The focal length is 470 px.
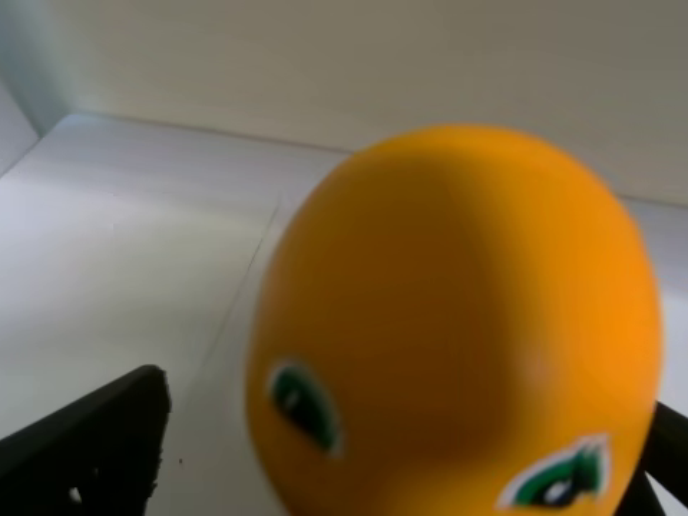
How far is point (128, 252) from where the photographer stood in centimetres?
22.1

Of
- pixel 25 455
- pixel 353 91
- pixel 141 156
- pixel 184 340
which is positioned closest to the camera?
pixel 25 455

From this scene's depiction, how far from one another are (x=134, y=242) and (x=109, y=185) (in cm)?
4.7

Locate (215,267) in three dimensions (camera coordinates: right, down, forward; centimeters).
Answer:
(-5.9, 0.4, 21.5)

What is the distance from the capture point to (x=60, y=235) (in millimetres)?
228

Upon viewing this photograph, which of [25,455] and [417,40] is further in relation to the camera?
[417,40]

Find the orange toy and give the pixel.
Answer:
(453, 316)

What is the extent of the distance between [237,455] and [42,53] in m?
0.248

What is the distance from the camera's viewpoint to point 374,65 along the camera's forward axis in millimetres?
219

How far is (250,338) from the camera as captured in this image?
188mm

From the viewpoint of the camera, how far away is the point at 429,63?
21.2cm

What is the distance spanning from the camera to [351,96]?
23.5 centimetres

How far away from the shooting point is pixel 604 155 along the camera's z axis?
225 mm

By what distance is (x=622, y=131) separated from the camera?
213mm

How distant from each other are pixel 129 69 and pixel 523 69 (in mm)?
206

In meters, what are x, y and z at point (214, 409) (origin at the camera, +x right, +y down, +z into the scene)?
(-0.048, 0.057, 0.173)

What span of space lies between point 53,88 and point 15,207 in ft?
0.272

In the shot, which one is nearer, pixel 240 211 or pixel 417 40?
pixel 417 40
